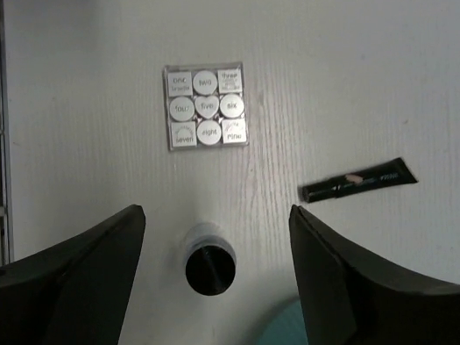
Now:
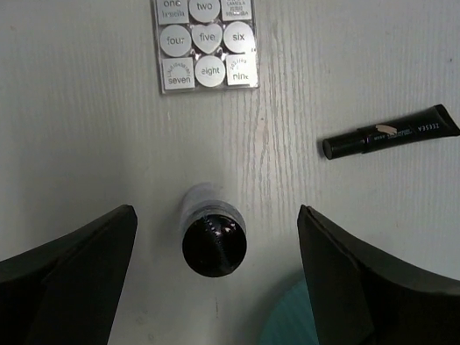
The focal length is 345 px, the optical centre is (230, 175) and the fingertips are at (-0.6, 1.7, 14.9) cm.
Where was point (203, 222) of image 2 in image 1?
[202, 251]
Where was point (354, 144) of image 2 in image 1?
[327, 190]
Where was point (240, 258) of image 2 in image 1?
[230, 279]
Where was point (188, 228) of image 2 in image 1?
[190, 257]
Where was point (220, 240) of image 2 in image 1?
[215, 265]
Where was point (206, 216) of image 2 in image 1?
[204, 246]
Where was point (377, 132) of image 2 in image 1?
[346, 180]
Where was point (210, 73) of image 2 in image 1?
[209, 133]
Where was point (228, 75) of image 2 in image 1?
[223, 135]
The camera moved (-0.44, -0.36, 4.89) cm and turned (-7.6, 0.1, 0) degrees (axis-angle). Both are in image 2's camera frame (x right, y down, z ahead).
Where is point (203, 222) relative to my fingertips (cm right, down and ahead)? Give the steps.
Same point in image 1: (202, 251)
Lens distortion: small
With the camera's turn undone = (202, 251) rotated by (7.6, -0.1, 0) degrees = (202, 204)
Shift in y = 204 − 222 = -18 px
Pixels from centre = 204 − 175 = 29 px
Depth = (focal length × move down − pixels from centre × move ahead) / shift = (345 × (-0.36) − 29 × 4.89) / (-18) = (-124.2 − 141.81) / (-18) = -266.01 / (-18) = 14.8 cm
Right of the camera = (x − centre x) × depth / focal length = (203 − 230) × 14.8 / 345 = -1.2 cm
Down from the camera = (y − centre y) × depth / focal length = (222 − 175) × 14.8 / 345 = 2.0 cm
From the fingertips = (right, down, depth) − fingertips = (-1.2, 2.0, 14.8) − (-0.6, 1.7, 14.9) = (-0.6, 0.3, -0.1) cm
Between the fingers? yes
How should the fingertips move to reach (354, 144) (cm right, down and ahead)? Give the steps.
Same point in image 1: (327, 190)
Lens distortion: small
With the camera's turn undone = (327, 190) rotated by (7.6, -0.1, 0) degrees = (327, 144)
Shift in x = 327 − 354 = -27 px
Pixels from centre = 327 − 230 = 97 px
Depth = (focal length × move right − pixels from centre × move ahead) / shift = (345 × (-0.44) − 97 × 4.89) / (-27) = (-151.8 − 474.33) / (-27) = -626.13 / (-27) = 23.2 cm
Right of the camera = (x − centre x) × depth / focal length = (354 − 230) × 23.2 / 345 = 8.3 cm
Down from the camera = (y − centre y) × depth / focal length = (144 − 175) × 23.2 / 345 = -2.1 cm
From the fingertips = (right, down, depth) − fingertips = (8.3, -2.1, 23.2) − (-0.6, 1.7, 14.9) = (8.9, -3.8, 8.3) cm
Between the fingers? no
